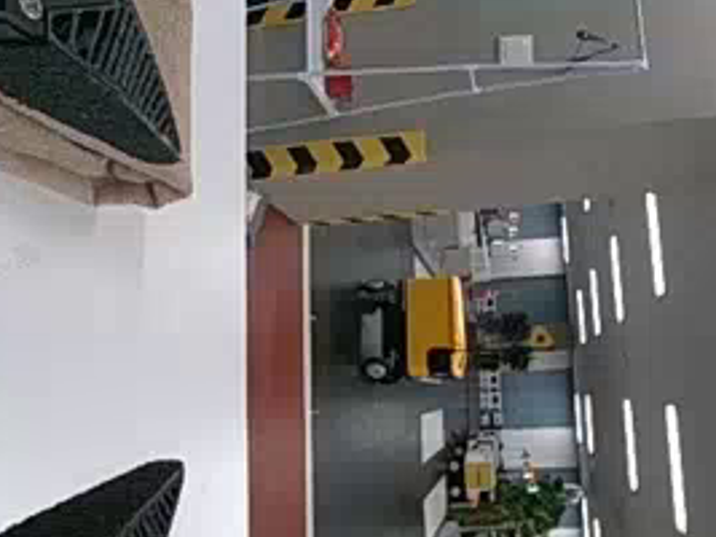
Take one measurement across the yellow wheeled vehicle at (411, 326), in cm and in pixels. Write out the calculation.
Actual span ≈ 71.7 cm
Endpoints: (408, 280), (415, 376)
Span in pixels = √((415 − 408)² + (376 − 280)²) = 96 px
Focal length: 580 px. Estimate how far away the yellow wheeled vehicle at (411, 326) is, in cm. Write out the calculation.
Distance from the camera = focal length × actual span / span in pixels = 580 × 71.7 / 96 = 433.2 cm
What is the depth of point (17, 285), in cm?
34.7
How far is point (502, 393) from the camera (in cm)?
1045.2
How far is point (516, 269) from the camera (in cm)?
1057.9
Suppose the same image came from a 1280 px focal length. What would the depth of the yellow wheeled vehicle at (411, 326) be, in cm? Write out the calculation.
Distance from the camera = focal length × actual span / span in pixels = 1280 × 71.7 / 96 = 956.0 cm
